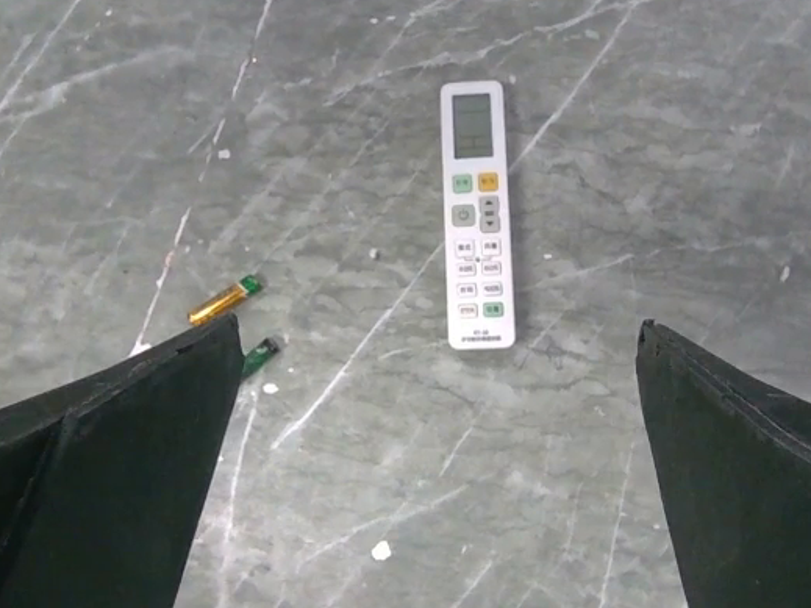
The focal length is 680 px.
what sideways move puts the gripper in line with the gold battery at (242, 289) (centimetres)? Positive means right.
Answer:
-11.8
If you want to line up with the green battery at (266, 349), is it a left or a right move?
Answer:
left
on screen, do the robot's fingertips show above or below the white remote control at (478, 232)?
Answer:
below
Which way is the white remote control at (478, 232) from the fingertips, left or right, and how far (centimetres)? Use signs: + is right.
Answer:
+1.5
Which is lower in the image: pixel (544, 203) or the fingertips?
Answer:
the fingertips
